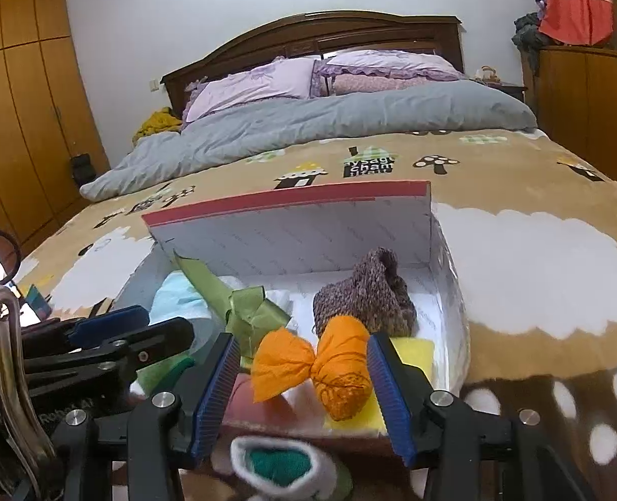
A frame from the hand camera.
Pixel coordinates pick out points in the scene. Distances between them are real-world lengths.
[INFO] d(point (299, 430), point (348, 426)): 0.024 m
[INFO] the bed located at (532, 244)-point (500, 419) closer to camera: point (500, 419)
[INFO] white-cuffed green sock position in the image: (292, 468)
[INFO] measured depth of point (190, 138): 1.125 m
